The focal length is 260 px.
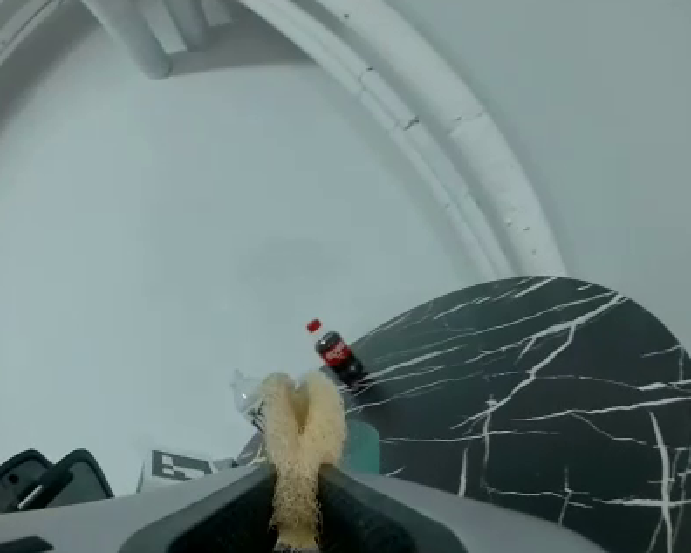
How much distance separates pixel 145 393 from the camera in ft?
2.54

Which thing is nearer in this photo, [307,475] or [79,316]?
[307,475]

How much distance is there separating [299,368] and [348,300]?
0.984ft

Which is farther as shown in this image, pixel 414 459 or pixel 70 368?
pixel 70 368

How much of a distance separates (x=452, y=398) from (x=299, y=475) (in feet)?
0.99

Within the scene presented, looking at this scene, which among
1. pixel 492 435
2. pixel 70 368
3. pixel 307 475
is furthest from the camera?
pixel 70 368

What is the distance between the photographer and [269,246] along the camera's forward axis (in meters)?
0.88

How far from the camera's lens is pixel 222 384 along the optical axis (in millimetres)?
834

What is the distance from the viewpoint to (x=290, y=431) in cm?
9.6

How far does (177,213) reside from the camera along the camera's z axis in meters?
0.82

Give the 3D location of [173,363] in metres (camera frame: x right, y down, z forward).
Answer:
(-0.628, 0.301, 0.800)

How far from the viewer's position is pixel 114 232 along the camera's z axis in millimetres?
770

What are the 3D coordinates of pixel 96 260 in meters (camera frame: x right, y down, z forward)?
(-0.923, -0.111, 0.752)

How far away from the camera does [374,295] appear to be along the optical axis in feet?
3.09

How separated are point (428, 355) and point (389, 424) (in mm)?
159

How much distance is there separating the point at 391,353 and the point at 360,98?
62.5 cm

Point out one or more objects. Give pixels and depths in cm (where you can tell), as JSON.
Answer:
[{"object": "cup", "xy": [363, 447]}, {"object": "scrubber", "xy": [301, 440], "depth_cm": 9.5}]

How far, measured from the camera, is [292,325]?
88.9 centimetres
